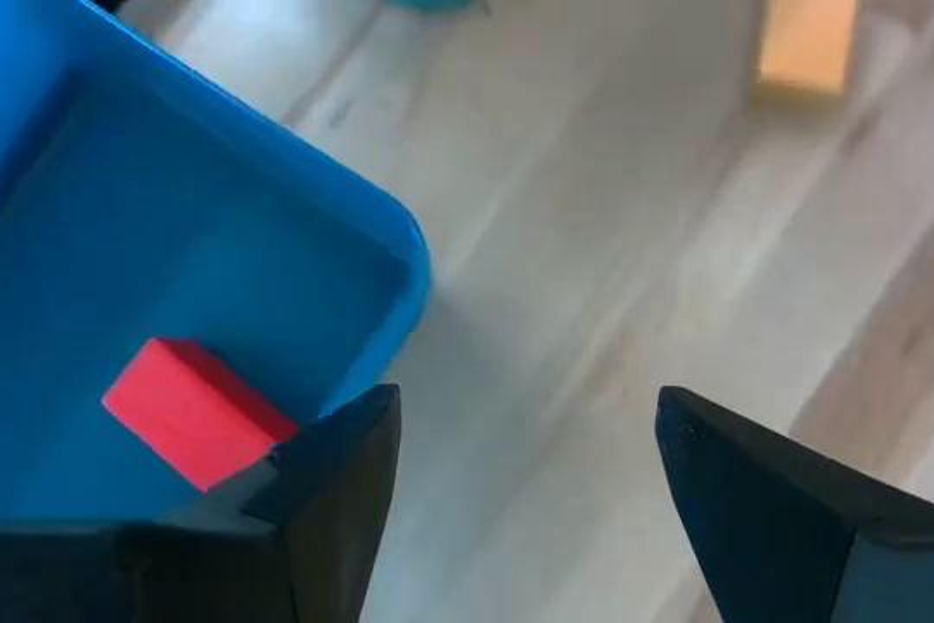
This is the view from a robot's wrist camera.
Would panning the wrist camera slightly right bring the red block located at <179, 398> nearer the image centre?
no

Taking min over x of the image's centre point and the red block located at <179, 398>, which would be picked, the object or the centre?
the object

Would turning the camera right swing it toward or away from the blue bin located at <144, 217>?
away from

